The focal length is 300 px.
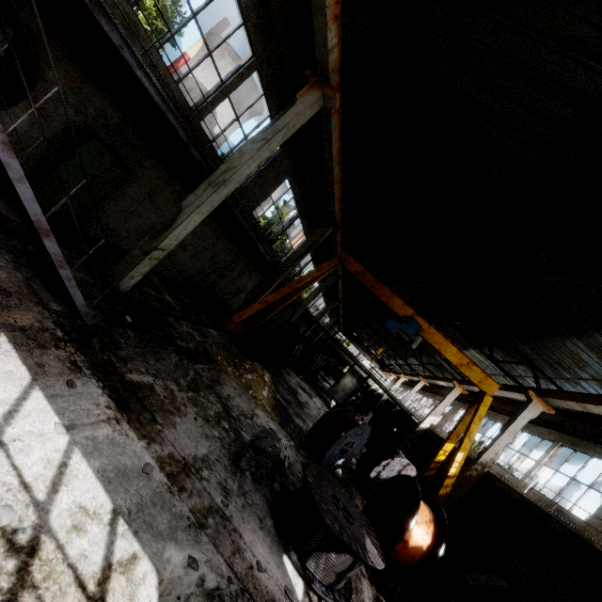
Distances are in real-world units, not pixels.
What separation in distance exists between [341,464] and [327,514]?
220 inches

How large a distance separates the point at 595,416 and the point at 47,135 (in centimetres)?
2266

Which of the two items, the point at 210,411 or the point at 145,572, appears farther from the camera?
the point at 210,411

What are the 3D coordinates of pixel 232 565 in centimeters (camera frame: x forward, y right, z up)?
(388, -88, -341)

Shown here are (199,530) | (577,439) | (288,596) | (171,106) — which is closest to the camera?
(199,530)

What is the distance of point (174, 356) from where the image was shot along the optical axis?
7.54 m

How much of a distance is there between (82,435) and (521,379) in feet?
68.0

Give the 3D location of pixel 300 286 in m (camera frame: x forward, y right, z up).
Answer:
(15.76, -0.02, 0.76)

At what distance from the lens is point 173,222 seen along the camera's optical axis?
791cm

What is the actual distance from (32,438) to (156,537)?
1696 millimetres

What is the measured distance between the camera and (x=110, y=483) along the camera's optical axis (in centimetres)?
343

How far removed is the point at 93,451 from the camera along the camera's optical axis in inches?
141

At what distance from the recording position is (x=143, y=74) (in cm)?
531

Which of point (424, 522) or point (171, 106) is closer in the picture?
point (171, 106)

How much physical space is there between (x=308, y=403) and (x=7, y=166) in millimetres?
15714

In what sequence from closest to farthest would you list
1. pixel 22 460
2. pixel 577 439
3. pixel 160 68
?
pixel 22 460 < pixel 160 68 < pixel 577 439

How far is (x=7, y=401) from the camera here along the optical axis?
10.6 feet

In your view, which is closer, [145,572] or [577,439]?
[145,572]

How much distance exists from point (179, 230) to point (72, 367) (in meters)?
4.40

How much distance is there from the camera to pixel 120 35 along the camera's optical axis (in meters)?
4.71

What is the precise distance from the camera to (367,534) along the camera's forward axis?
5742 mm

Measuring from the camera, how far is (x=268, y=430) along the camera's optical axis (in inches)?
341

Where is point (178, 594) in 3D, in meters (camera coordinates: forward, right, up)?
(3.05, -1.24, -2.98)
